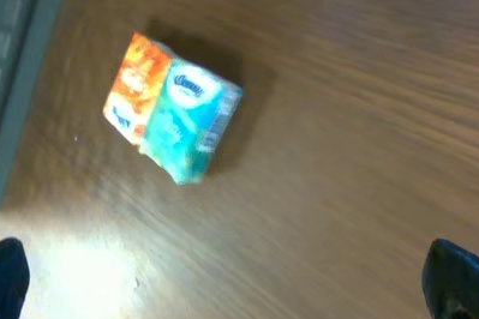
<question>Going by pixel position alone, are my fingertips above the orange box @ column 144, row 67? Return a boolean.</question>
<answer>False</answer>
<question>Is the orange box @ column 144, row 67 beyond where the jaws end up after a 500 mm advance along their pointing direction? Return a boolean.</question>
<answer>False</answer>
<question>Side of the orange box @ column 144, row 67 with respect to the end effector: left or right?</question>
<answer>left</answer>
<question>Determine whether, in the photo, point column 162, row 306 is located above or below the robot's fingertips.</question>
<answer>Below</answer>
